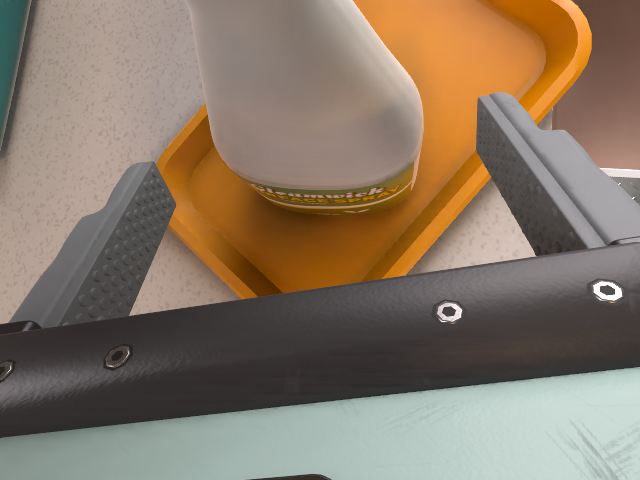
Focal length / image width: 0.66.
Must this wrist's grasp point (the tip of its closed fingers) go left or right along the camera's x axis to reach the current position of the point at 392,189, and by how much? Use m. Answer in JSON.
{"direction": "right", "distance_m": 0.031}

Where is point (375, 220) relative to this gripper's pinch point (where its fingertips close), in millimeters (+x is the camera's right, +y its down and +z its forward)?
(30, 20, 64)

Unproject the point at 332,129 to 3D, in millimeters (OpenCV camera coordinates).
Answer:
(4, -32, 123)

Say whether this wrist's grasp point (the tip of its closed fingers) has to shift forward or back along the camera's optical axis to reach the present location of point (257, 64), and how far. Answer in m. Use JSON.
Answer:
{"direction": "back", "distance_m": 0.056}

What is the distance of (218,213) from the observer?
9.00 inches

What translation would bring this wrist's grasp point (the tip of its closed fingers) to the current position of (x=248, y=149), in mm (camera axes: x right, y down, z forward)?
(-21, 0, -9)

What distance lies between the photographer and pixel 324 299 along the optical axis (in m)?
0.067

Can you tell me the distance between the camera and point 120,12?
0.854 ft

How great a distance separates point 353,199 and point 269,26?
0.096 meters

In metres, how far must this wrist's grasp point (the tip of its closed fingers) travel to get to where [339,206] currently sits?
0.042

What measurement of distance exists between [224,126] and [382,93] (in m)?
0.050

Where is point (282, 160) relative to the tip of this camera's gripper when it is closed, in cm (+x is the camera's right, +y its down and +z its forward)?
(-1.0, 0.3, -0.7)

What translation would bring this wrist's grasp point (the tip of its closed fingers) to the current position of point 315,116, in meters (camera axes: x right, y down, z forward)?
(0.001, -0.004, -0.035)

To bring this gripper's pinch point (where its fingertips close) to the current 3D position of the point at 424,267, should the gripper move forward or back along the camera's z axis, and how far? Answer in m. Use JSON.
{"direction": "forward", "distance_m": 0.059}

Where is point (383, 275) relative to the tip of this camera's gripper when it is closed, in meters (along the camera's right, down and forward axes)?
(0.031, 0.046, 0.047)

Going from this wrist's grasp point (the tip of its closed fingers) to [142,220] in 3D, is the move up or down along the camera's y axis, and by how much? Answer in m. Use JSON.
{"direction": "down", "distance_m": 0.024}

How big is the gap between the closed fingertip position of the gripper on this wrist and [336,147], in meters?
0.018

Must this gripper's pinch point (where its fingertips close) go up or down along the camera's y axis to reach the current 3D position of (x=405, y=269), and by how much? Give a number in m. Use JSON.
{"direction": "down", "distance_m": 0.043}

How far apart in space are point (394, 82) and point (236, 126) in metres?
0.049

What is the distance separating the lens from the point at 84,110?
0.838ft
